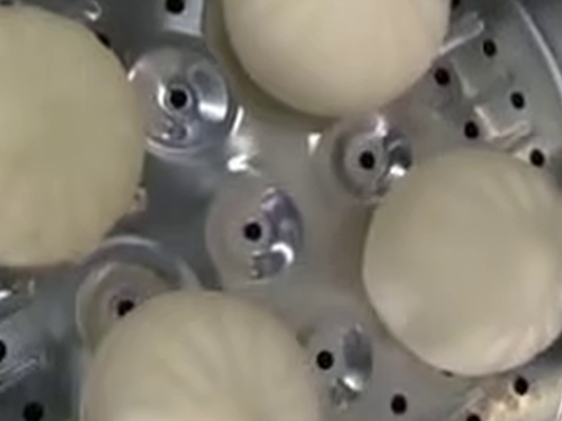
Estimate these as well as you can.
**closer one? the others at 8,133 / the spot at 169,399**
The others at 8,133

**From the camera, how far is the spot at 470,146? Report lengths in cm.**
Approximately 28.7 cm

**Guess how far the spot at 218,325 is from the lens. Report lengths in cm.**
Approximately 23.8 cm

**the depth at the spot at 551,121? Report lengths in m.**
Approximately 0.293 m

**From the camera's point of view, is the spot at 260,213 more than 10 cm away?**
Yes

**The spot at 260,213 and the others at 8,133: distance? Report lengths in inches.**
Approximately 3.8 in

